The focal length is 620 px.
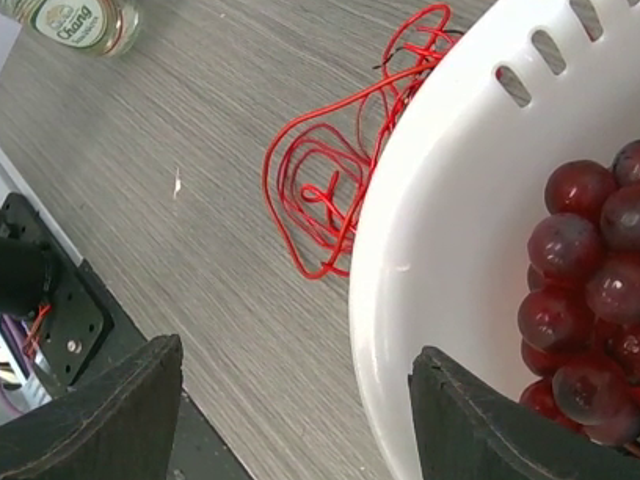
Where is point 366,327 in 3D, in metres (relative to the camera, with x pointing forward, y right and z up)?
(0.167, 0.013, -0.024)

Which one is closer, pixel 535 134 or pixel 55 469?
pixel 55 469

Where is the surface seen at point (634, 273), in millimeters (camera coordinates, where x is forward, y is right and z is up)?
(166, 85, -9)

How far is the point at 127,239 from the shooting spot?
46.3 cm

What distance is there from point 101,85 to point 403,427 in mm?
453

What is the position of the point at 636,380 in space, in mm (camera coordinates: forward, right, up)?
(178, 92, -41)

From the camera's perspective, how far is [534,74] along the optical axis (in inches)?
6.42

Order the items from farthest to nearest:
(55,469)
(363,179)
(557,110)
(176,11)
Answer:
(176,11) > (363,179) > (557,110) > (55,469)

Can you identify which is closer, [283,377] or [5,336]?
[283,377]

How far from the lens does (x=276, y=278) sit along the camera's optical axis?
0.375 meters

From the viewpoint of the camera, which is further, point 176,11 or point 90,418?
point 176,11

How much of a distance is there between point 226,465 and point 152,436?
271 mm

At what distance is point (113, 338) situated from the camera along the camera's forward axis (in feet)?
1.479

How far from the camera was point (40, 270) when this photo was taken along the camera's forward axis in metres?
0.478

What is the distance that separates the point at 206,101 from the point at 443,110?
307 millimetres

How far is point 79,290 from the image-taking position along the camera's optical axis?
471 millimetres

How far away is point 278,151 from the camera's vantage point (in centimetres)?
39.4

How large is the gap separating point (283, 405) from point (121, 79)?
308 mm

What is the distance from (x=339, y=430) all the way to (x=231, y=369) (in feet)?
0.285

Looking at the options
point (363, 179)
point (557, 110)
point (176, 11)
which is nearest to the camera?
point (557, 110)

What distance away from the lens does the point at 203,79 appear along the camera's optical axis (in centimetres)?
44.9

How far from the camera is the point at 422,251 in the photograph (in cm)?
17.1

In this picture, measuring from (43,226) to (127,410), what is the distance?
1.546ft
